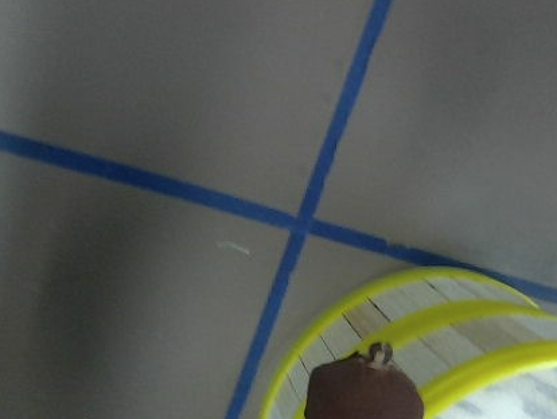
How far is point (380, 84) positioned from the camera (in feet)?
1.149

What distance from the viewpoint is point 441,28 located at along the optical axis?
0.351 m

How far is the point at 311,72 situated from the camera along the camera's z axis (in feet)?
1.118

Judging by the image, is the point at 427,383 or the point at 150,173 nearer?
the point at 427,383

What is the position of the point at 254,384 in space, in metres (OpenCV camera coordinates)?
(-0.014, 0.107, 0.376)

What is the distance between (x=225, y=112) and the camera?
33.6cm

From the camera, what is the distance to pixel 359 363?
0.158 meters

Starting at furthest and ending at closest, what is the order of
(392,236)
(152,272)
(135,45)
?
1. (392,236)
2. (152,272)
3. (135,45)

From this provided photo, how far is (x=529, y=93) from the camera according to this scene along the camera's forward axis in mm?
370

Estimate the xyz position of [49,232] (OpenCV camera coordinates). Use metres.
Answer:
(-0.119, 0.012, 0.332)

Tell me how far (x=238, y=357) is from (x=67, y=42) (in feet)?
0.638

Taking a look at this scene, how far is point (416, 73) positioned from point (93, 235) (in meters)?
0.198

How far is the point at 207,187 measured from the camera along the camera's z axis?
0.343 metres

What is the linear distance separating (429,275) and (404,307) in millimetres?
44

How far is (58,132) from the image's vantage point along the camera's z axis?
1.055 ft

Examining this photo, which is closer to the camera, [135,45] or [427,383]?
[427,383]

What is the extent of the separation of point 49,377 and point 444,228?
246 mm

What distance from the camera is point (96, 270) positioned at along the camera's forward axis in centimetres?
34.1

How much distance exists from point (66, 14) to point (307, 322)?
21.0cm

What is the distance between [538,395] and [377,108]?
0.179m

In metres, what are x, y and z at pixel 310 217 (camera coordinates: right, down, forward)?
(0.018, 0.005, 0.359)

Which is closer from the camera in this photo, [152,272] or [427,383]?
[427,383]

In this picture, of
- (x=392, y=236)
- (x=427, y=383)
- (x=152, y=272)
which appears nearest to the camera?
(x=427, y=383)
